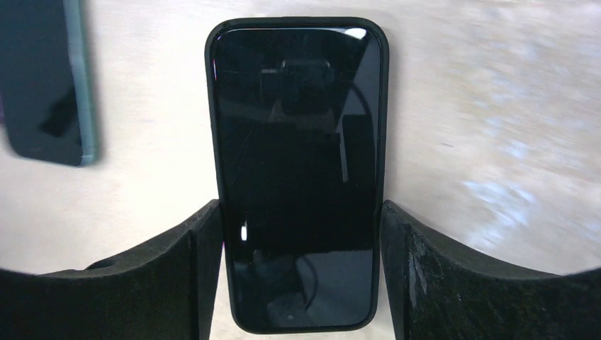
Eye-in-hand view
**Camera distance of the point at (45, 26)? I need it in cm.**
17.0 centimeters.

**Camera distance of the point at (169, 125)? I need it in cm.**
17.4 centimeters.

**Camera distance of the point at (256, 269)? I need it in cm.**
14.9 centimeters.

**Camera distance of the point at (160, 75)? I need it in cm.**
16.7 centimeters.

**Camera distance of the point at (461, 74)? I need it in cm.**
12.7 centimeters.

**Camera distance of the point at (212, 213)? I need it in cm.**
12.4 centimeters.

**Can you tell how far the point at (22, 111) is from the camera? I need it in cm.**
19.2 centimeters.

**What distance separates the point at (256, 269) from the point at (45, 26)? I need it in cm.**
17.8 centimeters.

